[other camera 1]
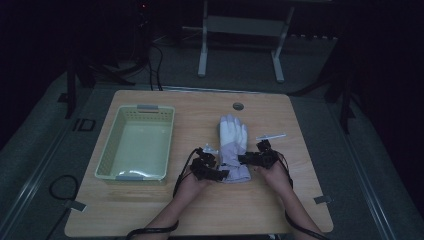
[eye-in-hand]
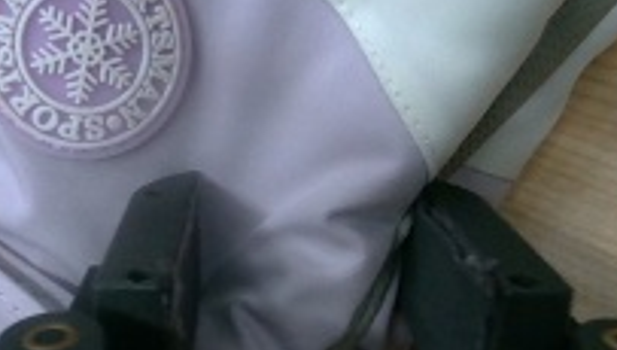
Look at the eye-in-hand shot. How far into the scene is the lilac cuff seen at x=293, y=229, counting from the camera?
about 0.090m

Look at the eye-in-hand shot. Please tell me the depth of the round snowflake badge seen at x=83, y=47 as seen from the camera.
about 0.088m

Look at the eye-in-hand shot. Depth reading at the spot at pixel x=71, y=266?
about 0.091m

